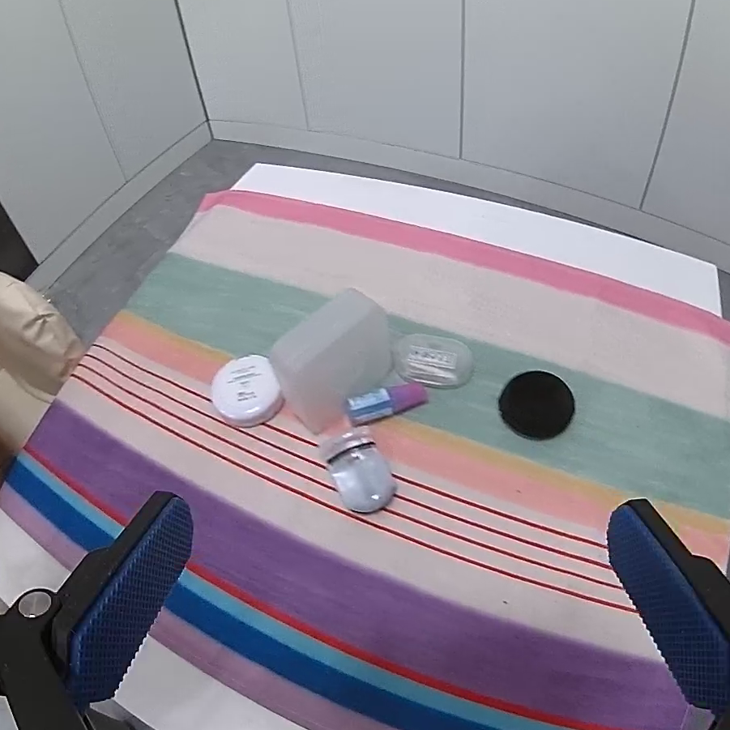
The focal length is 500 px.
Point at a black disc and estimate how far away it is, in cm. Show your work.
Pixel: (536, 403)
Edges: (506, 384), (567, 425)
Span in pixels = √((567 - 506)² + (425 - 384)²) = 73 px
Actual span ≈ 5.4 cm
Distance from the camera = focal length × actual span / span in pixels = 500 × 5.4 / 73 = 37.0 cm
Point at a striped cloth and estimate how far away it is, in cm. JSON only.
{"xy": [459, 637], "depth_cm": 26.4}
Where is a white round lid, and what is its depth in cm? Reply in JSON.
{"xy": [243, 388], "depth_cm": 35.7}
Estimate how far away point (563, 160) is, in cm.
107.0
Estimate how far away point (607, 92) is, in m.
0.886
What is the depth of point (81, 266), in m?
1.192
